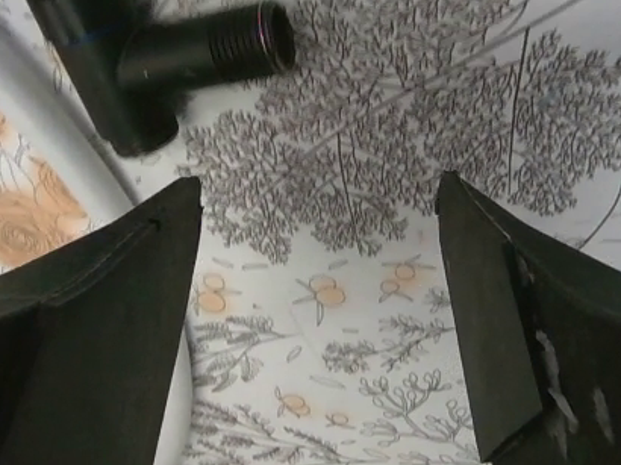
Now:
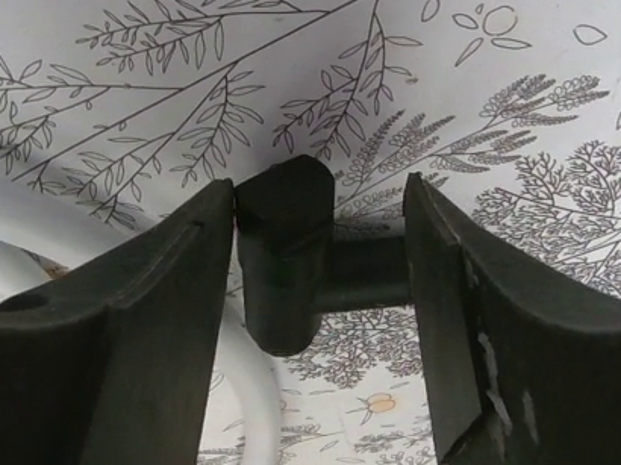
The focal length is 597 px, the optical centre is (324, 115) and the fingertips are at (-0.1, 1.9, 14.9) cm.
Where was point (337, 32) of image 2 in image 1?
out of view
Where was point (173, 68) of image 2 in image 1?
out of view
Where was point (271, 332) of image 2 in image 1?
[98, 116]
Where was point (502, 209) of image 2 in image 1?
out of view
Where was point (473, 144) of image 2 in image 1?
out of view
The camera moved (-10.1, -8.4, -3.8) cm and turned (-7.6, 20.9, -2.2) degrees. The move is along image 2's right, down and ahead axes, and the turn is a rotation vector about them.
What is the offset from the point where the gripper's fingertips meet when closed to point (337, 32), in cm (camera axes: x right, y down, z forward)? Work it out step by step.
Match in image 1: out of view, so can't triangulate
Estimated depth ≈ 13.9 cm
Right of the camera = (x − centre x) × depth ÷ focal length = (337 − 324) × 13.9 ÷ 597 = 0.3 cm
Down from the camera = (y − centre y) × depth ÷ focal length = (32 − 115) × 13.9 ÷ 597 = -1.9 cm
From the fingertips = (right, down, depth) − fingertips = (0.3, -1.9, 13.9) − (-0.1, 1.9, 14.9) = (0.4, -3.8, -1.0) cm
Between the fingers? no
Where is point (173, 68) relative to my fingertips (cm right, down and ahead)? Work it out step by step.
Match in image 1: out of view, so can't triangulate
Estimated depth ≈ 14.1 cm
Right of the camera = (x − centre x) × depth ÷ focal length = (173 − 324) × 14.1 ÷ 597 = -3.6 cm
Down from the camera = (y − centre y) × depth ÷ focal length = (68 − 115) × 14.1 ÷ 597 = -1.1 cm
From the fingertips = (right, down, depth) − fingertips = (-3.6, -1.1, 14.1) − (-0.1, 1.9, 14.9) = (-3.5, -3.0, -0.8) cm
Between the fingers? no
